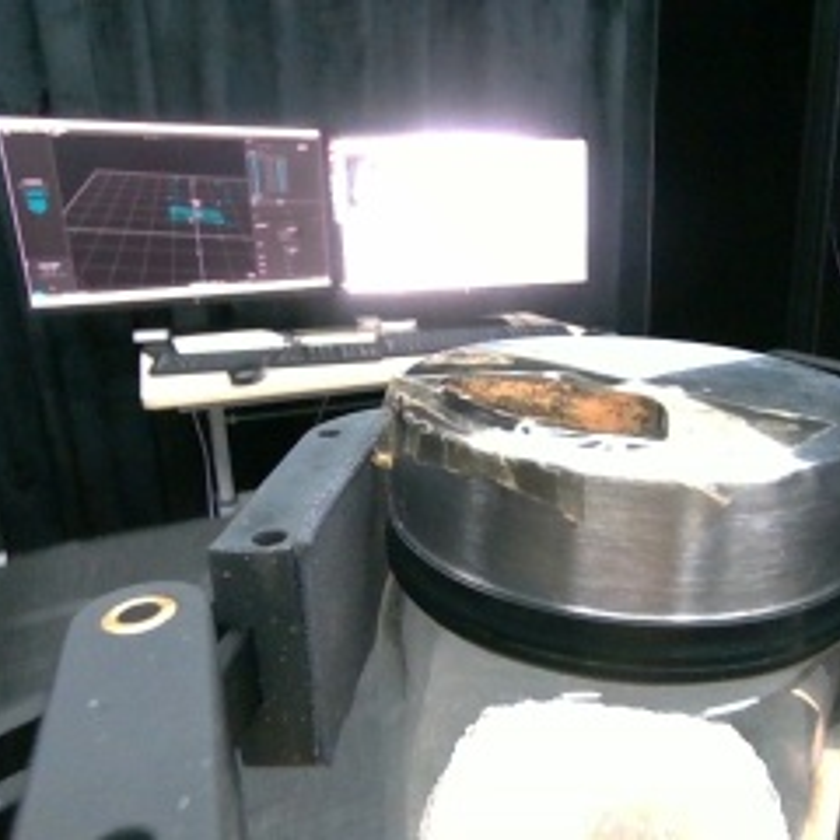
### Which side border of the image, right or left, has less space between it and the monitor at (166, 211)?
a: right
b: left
b

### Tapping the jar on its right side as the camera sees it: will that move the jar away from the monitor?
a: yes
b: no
b

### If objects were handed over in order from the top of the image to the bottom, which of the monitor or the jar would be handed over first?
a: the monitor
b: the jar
a

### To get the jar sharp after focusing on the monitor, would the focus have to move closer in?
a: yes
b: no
a

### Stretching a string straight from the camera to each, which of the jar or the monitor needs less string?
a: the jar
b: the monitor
a

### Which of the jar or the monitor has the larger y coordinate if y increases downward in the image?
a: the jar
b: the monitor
a

